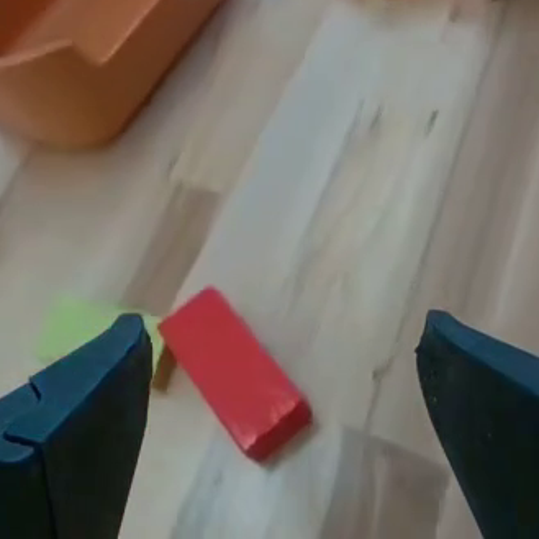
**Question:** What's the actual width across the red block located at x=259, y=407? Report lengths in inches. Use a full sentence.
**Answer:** A gripper closing on the red block located at x=259, y=407 needs an opening of about 1.1 inches.

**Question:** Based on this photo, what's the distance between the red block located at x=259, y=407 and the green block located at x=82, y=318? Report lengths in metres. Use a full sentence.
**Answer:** The red block located at x=259, y=407 and the green block located at x=82, y=318 are 0.102 metres apart.

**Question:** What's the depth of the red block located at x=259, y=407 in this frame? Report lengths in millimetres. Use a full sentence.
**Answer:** The range from the camera to the red block located at x=259, y=407 is 191 millimetres.

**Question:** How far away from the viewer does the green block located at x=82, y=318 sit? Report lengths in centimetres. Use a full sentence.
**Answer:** The distance from the camera to the green block located at x=82, y=318 is 24.9 centimetres.

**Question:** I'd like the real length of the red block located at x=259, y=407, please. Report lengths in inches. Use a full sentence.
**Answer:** The span of the red block located at x=259, y=407 along its longest direction is 2.6 inches.

